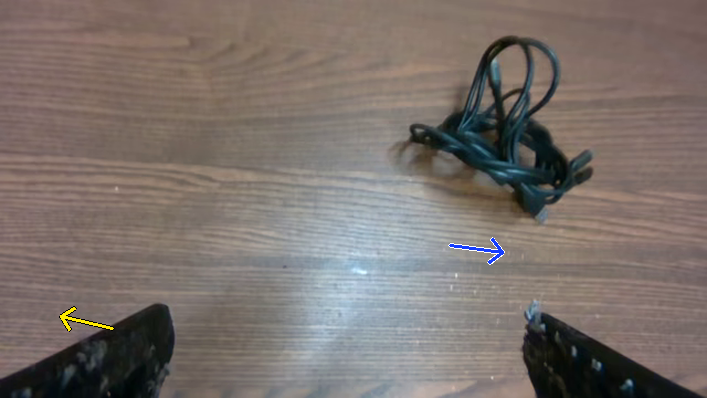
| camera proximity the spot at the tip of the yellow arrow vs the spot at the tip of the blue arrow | spot at the tip of the yellow arrow |
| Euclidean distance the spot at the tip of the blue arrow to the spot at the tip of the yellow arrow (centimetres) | 33.3 |
